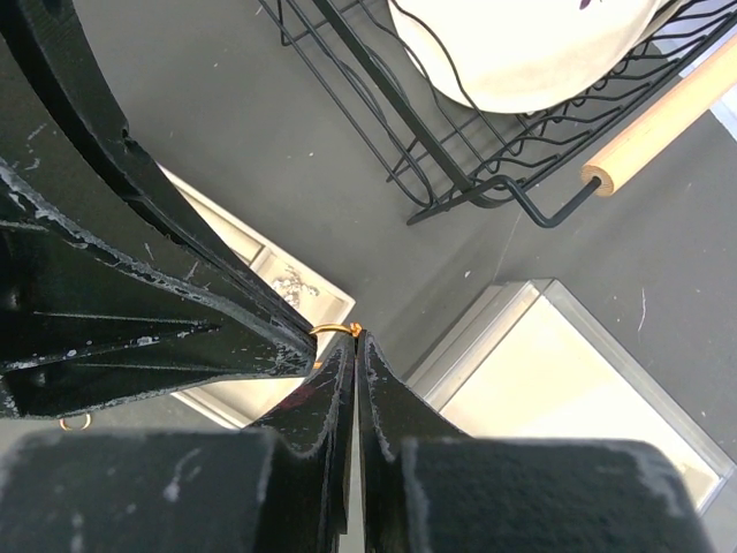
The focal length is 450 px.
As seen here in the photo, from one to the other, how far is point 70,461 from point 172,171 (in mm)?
367

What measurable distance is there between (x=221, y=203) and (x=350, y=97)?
0.14 m

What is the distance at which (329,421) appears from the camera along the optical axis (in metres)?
0.08

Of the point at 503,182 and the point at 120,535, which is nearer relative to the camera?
the point at 120,535

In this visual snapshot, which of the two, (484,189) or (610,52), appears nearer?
(484,189)

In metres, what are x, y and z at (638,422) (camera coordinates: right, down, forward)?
(0.214, 0.112, 0.354)

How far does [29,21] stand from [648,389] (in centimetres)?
37.5

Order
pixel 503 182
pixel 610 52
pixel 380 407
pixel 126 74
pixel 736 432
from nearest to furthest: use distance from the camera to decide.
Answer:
pixel 380 407 < pixel 503 182 < pixel 610 52 < pixel 126 74 < pixel 736 432

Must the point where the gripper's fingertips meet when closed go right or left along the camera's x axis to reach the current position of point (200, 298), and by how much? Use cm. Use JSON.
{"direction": "left", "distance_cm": 3.7}

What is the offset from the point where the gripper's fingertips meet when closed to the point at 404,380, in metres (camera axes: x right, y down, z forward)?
(0.035, 0.066, 0.237)

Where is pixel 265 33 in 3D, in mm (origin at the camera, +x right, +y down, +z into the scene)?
(-86, -206, 375)

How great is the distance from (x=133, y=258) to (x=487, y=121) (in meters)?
0.36

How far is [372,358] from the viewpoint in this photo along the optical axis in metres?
0.12

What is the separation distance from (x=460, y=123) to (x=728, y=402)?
382 millimetres

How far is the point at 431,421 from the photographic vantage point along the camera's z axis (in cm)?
8.0

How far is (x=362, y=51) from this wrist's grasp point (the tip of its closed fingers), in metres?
0.16

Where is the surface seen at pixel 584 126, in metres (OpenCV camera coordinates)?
(0.204, -0.146, 0.423)

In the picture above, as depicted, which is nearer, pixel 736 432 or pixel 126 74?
pixel 126 74

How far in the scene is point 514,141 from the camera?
39.4 centimetres

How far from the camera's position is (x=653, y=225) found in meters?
0.43

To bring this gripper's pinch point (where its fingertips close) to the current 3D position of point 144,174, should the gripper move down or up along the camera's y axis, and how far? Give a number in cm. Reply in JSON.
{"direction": "up", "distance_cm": 4.5}

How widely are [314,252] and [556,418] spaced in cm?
23.6

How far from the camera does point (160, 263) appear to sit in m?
0.10

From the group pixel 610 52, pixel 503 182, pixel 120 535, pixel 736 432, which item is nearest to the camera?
pixel 120 535

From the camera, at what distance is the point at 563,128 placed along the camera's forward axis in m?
0.42

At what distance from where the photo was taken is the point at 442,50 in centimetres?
37.2

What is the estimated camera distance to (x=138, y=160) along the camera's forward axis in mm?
107
